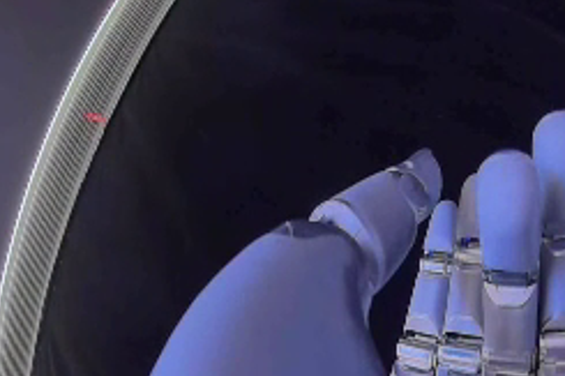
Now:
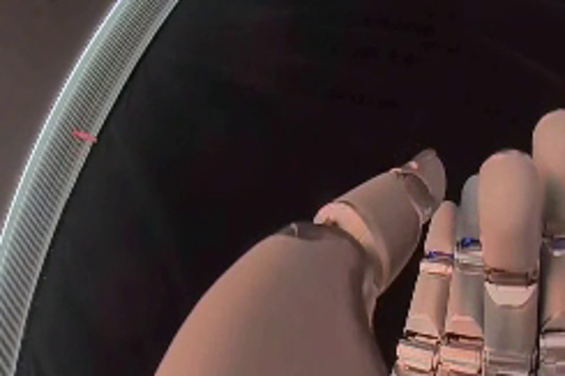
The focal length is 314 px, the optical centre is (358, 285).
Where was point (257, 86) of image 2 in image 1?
[272, 60]
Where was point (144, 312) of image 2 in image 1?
[162, 290]
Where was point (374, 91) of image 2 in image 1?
[393, 60]
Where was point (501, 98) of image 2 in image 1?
[522, 66]
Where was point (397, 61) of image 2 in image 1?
[416, 30]
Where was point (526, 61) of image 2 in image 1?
[546, 30]
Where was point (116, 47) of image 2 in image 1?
[126, 29]
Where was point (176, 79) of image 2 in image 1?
[189, 57]
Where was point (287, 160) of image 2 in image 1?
[305, 131]
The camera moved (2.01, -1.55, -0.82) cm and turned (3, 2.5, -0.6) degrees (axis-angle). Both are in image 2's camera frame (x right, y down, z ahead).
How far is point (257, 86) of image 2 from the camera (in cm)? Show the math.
Match in image 1: (272, 60)
Lens distortion: too large to triangulate
Depth by eye: about 87.3 cm
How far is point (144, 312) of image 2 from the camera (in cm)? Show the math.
Match in image 1: (162, 290)
Lens distortion: too large to triangulate
Depth by eye: about 77.0 cm
